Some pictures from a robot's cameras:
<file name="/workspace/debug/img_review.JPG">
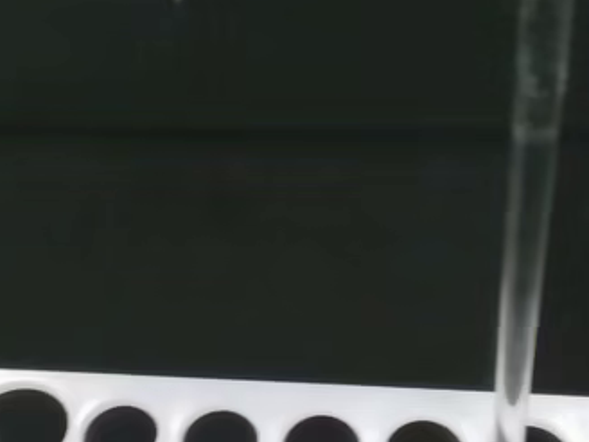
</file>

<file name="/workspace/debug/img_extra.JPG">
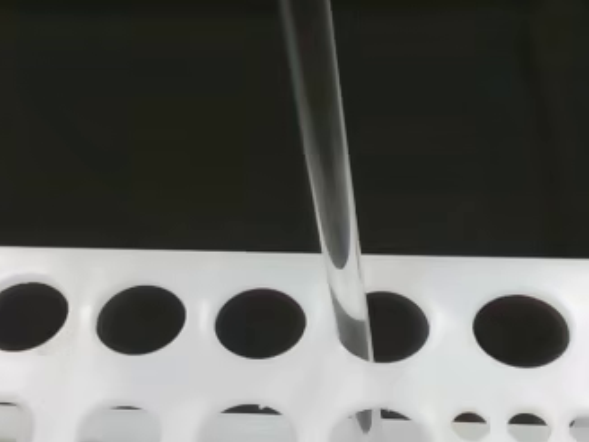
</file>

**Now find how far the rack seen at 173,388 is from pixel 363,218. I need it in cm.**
Looks like 16.1 cm.

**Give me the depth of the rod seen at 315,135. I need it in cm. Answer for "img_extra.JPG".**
It's 19.5 cm away.

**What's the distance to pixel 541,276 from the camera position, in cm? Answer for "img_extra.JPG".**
Roughly 25.9 cm from the viewpoint.

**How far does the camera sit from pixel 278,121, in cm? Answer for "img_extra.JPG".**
Its depth is about 42.2 cm.

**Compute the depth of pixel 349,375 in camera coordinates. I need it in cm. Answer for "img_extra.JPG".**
Close to 24.3 cm.

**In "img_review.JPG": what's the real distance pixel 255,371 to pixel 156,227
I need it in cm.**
Looks like 9.0 cm.

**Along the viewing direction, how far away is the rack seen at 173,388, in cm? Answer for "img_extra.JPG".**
About 24.3 cm.

